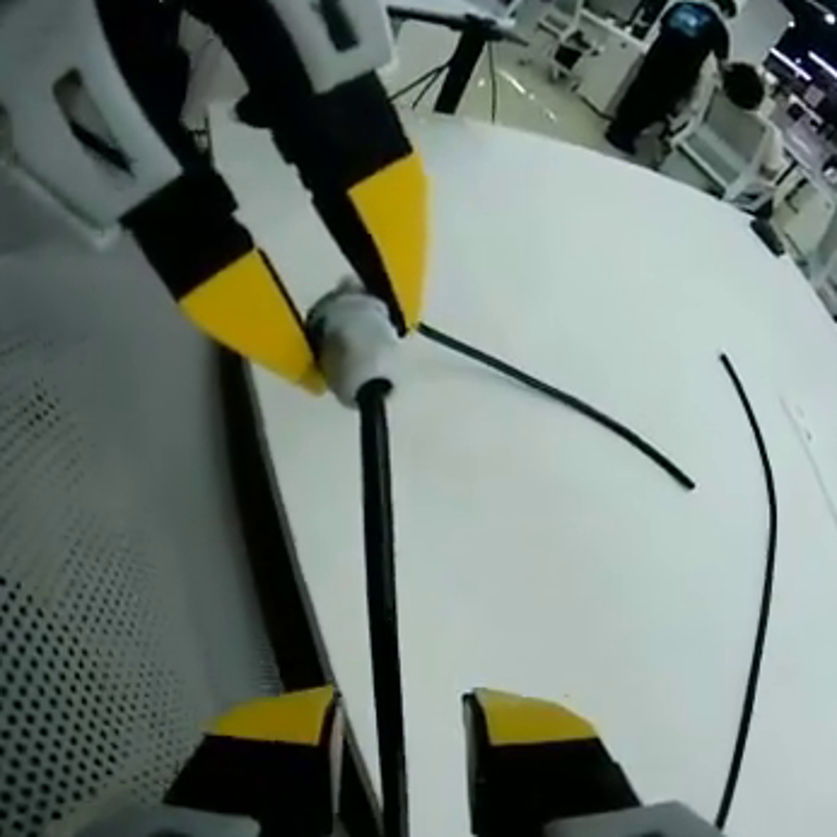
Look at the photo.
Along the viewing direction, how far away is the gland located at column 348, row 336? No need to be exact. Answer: Around 11 centimeters.
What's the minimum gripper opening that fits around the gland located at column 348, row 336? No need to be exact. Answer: Around 2 centimeters.
